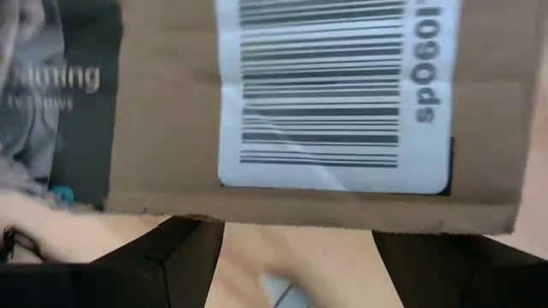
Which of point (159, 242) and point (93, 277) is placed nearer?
point (93, 277)

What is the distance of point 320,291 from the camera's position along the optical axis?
0.633 ft

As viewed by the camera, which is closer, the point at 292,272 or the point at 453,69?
the point at 453,69

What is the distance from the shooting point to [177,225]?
7.5 cm

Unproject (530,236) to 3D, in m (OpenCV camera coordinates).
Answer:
(0.158, 0.050, 0.170)

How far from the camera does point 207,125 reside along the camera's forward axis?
6.7 cm

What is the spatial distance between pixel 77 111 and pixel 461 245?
99mm

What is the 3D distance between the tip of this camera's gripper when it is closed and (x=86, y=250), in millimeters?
192

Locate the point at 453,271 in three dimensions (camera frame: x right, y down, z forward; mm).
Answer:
(41, 27, 63)

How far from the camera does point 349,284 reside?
7.45 inches

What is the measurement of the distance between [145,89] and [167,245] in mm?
38

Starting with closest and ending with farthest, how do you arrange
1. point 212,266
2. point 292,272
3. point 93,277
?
point 93,277 < point 212,266 < point 292,272

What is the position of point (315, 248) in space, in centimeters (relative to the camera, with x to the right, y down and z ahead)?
(2.8, 6.3, 18.8)

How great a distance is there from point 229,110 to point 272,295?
0.565ft

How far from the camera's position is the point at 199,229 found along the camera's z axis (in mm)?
77

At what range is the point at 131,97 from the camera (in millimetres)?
69

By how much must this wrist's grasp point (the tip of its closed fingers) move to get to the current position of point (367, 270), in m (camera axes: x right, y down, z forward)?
(0.053, 0.059, 0.077)

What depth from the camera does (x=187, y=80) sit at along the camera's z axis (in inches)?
2.63

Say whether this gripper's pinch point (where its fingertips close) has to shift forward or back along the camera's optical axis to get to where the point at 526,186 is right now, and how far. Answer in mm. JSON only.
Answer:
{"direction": "forward", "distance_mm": 58}

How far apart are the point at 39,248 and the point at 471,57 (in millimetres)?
289

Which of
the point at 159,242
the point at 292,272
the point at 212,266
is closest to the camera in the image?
the point at 159,242

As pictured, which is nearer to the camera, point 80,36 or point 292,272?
point 80,36

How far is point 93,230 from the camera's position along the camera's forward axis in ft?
0.679

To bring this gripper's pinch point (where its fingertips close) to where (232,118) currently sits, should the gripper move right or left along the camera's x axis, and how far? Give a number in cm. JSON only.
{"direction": "left", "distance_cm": 2.0}

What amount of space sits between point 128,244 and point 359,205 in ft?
0.177

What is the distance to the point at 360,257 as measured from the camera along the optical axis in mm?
185

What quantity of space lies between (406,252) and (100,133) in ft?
0.296
